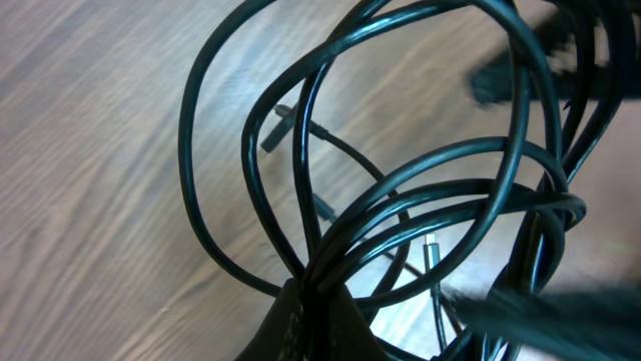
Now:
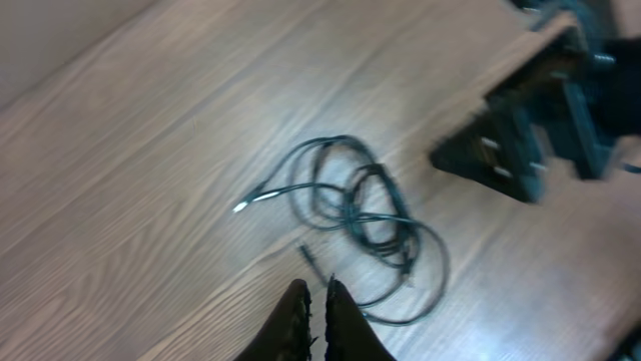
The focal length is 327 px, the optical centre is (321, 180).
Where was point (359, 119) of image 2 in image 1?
hidden
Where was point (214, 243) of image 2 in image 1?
[107, 282]
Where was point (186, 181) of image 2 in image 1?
[37, 194]
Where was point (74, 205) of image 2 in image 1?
out of view
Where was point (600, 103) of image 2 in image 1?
out of view
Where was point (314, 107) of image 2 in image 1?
[235, 56]
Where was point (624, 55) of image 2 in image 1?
moved
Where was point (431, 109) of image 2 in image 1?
[409, 51]
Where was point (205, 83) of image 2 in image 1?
[32, 20]
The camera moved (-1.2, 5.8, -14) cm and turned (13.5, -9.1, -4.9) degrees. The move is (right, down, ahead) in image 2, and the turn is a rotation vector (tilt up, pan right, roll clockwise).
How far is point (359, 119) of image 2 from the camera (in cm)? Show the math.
Same point in image 1: hidden, so can't triangulate
Depth: about 44.1 cm
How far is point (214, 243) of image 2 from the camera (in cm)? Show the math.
Same point in image 1: (107, 282)
Lens distortion: small
Without the rotation = (107, 282) rotated by (-13.5, 9.1, 4.9) degrees = (148, 343)
Shift in y = 343 - 243 = 100 px
Pixels from centre = 343 - 180 = 163 px
Depth = (focal length * move down - pixels from centre * move ahead) / shift = (327 * 5.8 - 163 * (-14)) / 100 = (1896.6 - (-2282)) / 100 = 4178.6 / 100 = 41.8 cm
